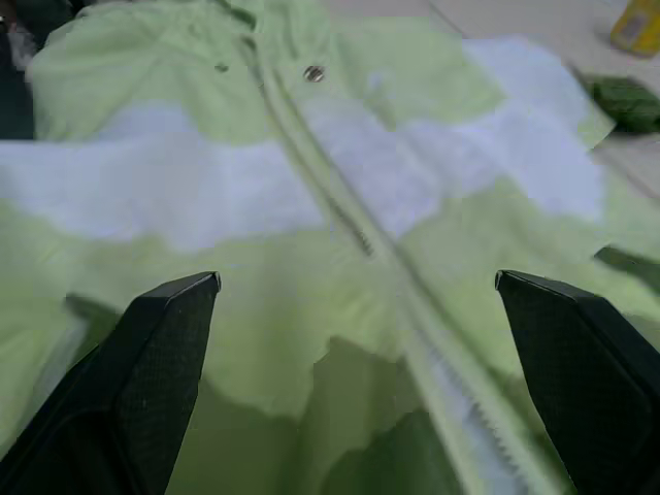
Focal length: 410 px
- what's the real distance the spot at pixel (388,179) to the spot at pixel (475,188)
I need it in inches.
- 1.9 inches.
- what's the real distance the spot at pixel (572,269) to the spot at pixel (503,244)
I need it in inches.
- 1.2 inches.
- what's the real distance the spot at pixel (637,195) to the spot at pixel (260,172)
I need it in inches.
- 9.0 inches.
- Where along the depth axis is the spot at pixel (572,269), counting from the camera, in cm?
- 18.0 centimetres.
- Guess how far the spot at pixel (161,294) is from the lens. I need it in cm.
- 7.9 centimetres.
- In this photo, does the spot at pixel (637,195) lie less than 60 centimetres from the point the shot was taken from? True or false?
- True.
